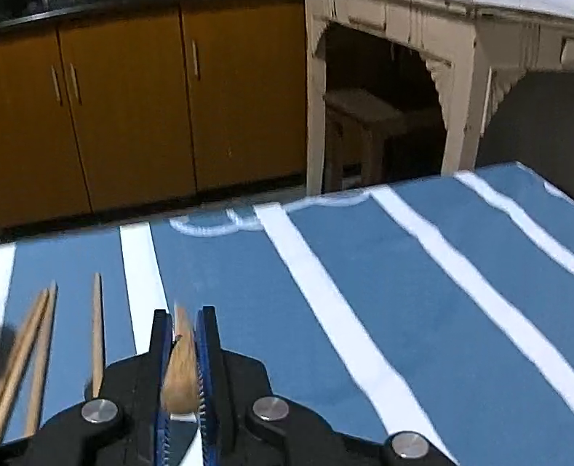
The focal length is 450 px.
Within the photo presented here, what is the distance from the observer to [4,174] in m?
1.25

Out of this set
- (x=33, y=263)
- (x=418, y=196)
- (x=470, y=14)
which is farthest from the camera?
(x=470, y=14)

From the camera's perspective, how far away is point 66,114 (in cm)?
123.6

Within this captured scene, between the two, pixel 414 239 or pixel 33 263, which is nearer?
pixel 33 263

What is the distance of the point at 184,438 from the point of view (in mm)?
234

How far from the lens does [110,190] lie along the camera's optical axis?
4.748 feet

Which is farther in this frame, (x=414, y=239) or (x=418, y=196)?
(x=418, y=196)

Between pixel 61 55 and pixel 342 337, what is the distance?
1230 mm

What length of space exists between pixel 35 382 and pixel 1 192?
1.32 meters

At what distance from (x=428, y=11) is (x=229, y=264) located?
69.1 centimetres

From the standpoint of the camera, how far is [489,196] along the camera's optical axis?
1.601 ft

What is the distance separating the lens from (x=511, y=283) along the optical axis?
0.36m

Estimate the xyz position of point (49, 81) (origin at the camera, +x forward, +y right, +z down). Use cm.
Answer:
(115.6, -70.0, -46.2)

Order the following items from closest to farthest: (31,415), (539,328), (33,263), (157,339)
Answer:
1. (157,339)
2. (31,415)
3. (539,328)
4. (33,263)

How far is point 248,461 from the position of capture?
0.239 ft

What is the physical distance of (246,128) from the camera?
1507 mm

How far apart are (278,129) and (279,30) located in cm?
35.4

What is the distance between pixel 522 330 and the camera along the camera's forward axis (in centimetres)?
31.5

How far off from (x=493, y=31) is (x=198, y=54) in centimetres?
91.5

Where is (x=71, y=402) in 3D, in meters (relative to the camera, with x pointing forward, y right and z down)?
(0.244, -0.129, 0.109)

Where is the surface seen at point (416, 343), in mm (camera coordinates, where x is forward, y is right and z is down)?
(306, 95, 78)

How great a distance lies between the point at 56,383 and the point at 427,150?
135.8 centimetres

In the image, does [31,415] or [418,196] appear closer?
[31,415]
